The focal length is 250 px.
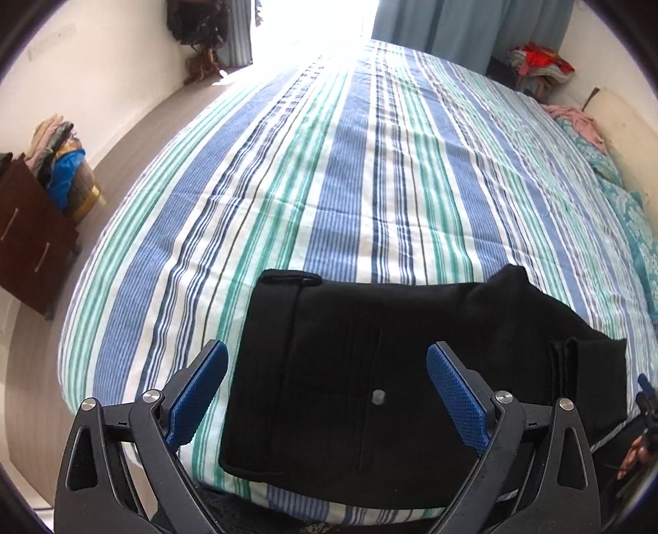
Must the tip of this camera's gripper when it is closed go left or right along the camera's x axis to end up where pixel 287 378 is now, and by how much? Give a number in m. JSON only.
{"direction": "left", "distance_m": 0.025}

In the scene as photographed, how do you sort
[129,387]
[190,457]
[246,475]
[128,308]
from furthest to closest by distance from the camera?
[128,308], [129,387], [190,457], [246,475]

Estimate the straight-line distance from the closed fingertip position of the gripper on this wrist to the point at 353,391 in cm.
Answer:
6.4

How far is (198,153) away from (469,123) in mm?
631

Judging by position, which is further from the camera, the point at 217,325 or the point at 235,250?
the point at 235,250

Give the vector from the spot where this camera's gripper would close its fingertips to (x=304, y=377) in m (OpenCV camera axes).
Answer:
(-0.014, 0.035, 0.028)

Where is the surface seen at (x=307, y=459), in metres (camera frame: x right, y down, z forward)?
(-0.013, 0.132, 0.145)

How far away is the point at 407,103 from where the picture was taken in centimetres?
49.1

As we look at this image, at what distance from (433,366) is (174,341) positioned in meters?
0.21

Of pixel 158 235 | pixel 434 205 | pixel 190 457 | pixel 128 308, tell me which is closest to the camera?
pixel 190 457

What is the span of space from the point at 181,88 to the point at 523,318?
256.3cm

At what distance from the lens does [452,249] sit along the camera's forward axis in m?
0.28

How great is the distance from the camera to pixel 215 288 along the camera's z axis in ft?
0.75

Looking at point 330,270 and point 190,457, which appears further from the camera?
point 330,270

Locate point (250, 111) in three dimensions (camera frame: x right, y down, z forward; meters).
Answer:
(-0.145, -0.312, 0.407)

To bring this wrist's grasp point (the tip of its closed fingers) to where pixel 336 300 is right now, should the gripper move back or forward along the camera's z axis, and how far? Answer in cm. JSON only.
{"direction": "forward", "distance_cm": 4.8}

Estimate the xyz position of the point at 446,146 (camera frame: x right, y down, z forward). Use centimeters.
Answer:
(23.0, -23.9, 40.0)

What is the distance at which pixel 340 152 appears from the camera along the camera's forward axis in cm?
35.6

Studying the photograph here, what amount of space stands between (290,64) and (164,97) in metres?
1.63

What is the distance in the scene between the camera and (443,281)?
25.1 centimetres

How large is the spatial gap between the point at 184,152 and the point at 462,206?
1.438 feet

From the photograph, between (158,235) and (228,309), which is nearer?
(228,309)

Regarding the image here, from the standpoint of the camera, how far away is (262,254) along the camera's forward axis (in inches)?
9.91

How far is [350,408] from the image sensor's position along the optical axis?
6.44 inches

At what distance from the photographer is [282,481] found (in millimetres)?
130

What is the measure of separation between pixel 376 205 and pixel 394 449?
268 mm

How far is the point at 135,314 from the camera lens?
207 millimetres
